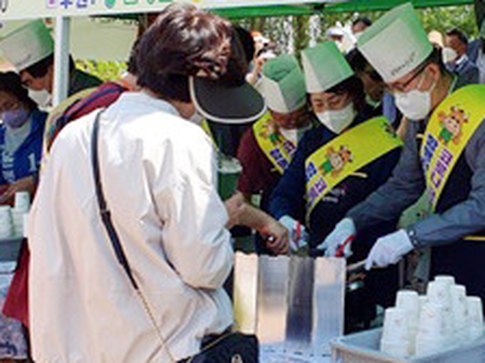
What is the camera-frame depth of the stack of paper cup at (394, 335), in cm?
177.7
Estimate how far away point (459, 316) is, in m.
1.86
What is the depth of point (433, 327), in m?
1.78
